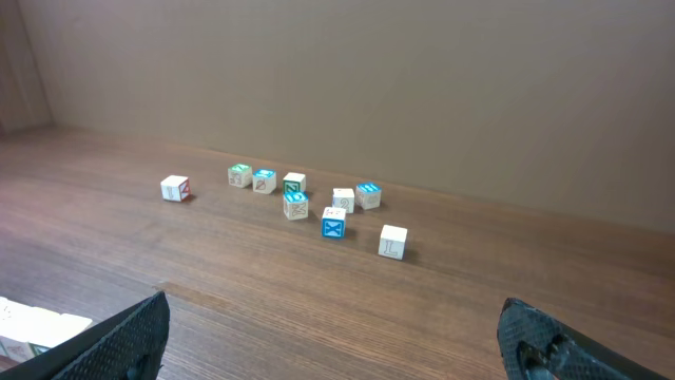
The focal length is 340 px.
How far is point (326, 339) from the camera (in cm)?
31.2
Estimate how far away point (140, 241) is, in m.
0.43
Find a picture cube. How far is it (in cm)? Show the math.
Pixel: (392, 236)
Edges: (390, 256), (395, 227)
Size in the image = sqrt((395 - 390)^2 + (256 - 227)^2) = 29 px
Actual size: about 3.7 cm
Distance from the camera = focal length * actual size / size in the image = 340 * 3.7 / 29 = 43.4 cm
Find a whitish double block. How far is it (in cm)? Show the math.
Pixel: (296, 201)
Edges: (296, 192), (296, 219)
Size in the image = 219 - 192 = 27 px
Actual size: about 3.9 cm
Distance from the camera = focal length * actual size / size in the image = 340 * 3.9 / 27 = 49.1 cm
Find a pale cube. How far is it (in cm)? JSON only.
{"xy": [343, 194], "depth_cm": 52.3}
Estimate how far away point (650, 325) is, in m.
0.35
